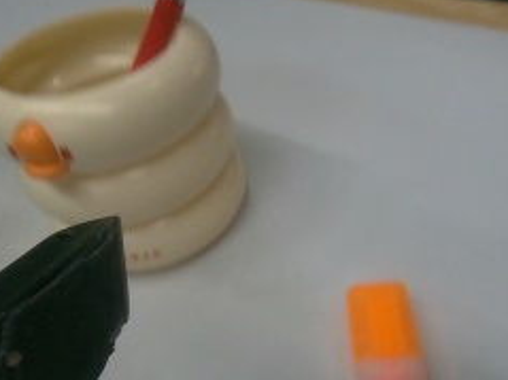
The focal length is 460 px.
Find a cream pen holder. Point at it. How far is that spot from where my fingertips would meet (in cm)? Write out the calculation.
Where the fingertips would meet: pixel (335, 236), depth ≈ 11.2 cm
Cream pen holder: pixel (115, 132), depth ≈ 16.9 cm
Ahead = object depth − fingertip depth = 16.9 − 11.2 = 5.7 cm
Right of the fingertips ≈ -7.6 cm
Down from the fingertips ≈ -3.5 cm
Straight-line distance = √(ahead² + right² + down²) = √(5.7² + (-7.6)² + (-3.5)²) = 10.1 cm
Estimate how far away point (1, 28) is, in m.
0.466
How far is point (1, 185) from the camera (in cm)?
29.1
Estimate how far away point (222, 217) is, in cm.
22.6
